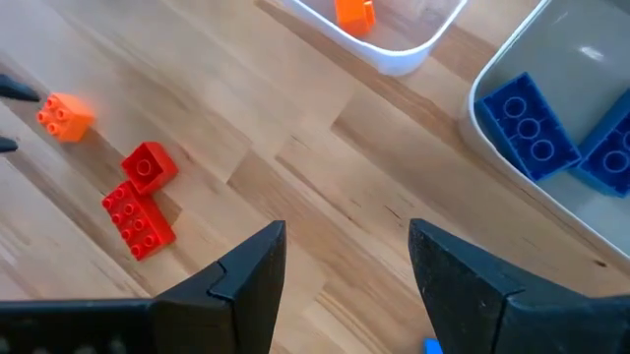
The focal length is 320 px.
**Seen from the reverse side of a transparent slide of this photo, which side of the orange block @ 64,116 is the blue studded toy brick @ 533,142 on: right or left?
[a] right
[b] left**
b

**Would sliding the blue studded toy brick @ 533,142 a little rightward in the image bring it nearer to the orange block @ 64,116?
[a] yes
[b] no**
b

